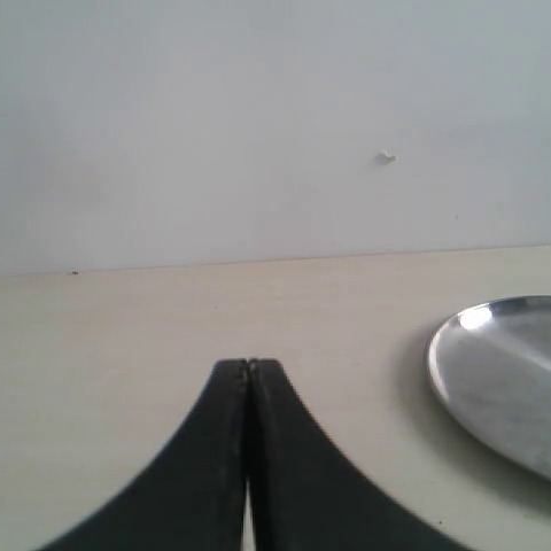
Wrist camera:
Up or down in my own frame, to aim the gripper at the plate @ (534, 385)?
down
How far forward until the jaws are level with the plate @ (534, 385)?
about 28.3 cm
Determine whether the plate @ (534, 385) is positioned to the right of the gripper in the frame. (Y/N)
Y
